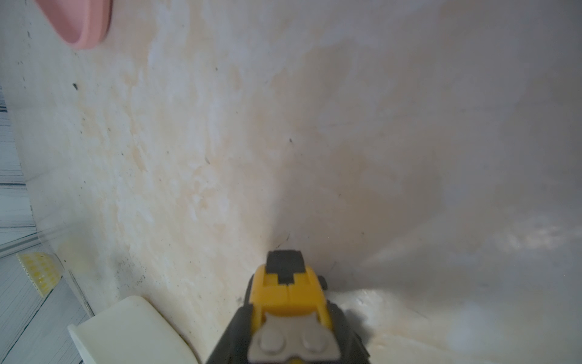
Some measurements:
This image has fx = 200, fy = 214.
Should the TCP slide left or right to align with the pink tray at (81,34)? Return JSON.
Answer:
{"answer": "left"}
In the wrist cam view, is the pink tray at (81,34) up or down from where the gripper points, and by how much? (Unit: cm) Return JSON. Count down as positive.
Answer:
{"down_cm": -11.3}
Does the TCP fall short of the pink tray at (81,34) after 5.3cm along its heading? Return JSON.
Answer:
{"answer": true}
